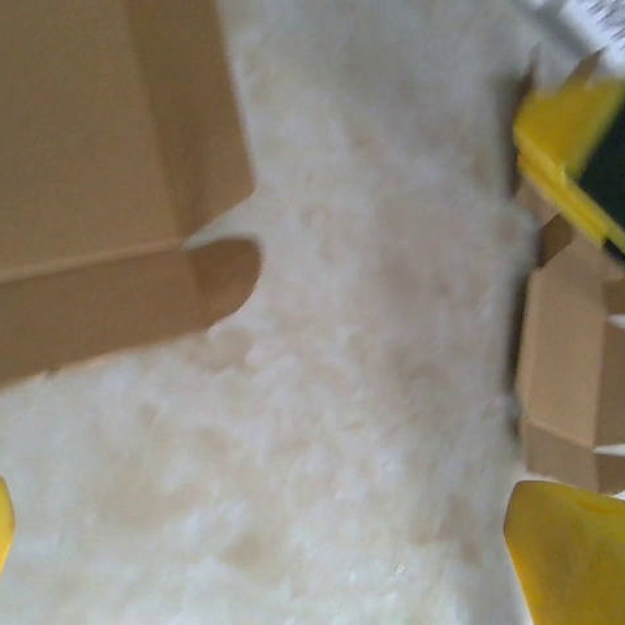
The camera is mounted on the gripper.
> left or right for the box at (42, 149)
left
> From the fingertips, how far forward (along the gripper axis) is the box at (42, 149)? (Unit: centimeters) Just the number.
18.9
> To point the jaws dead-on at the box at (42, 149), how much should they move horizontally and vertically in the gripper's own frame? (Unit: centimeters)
left: 10.6; up: 3.6
